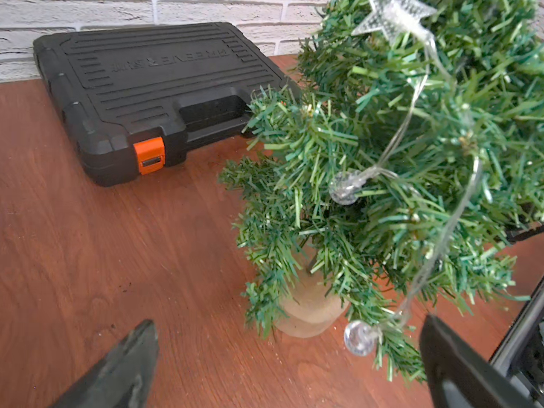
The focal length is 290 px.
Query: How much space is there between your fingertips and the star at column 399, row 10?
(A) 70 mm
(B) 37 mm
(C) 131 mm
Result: C
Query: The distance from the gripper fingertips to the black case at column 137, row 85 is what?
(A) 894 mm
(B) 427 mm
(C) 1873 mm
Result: B
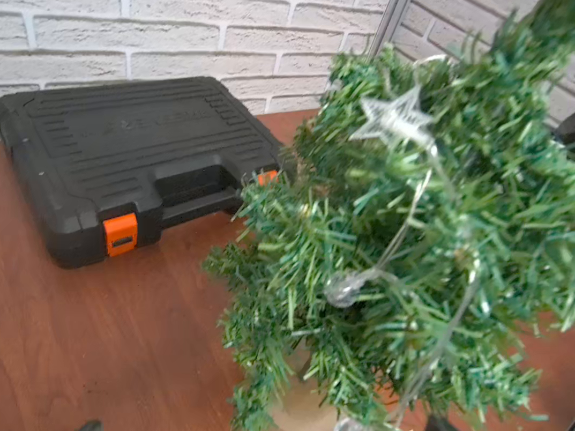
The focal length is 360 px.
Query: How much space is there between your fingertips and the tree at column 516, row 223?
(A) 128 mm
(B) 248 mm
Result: A
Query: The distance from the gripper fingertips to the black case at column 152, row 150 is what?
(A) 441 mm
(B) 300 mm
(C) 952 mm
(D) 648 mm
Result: A
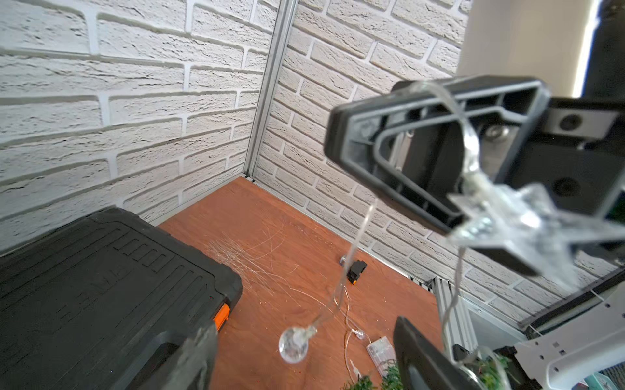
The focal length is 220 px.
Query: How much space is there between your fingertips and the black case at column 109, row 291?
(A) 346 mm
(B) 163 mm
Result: A
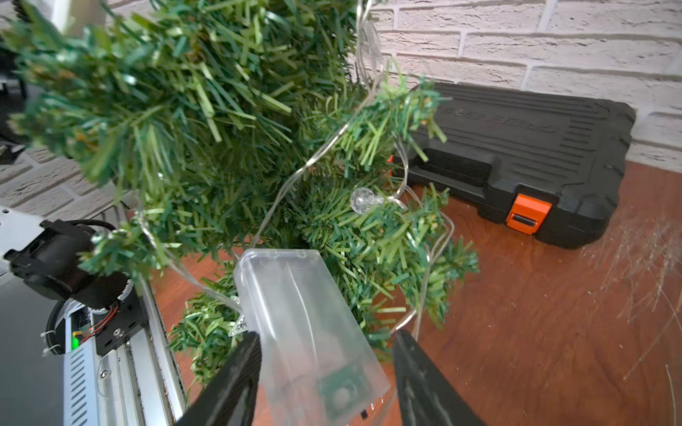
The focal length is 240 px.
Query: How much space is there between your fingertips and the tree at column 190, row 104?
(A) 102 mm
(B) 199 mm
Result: A
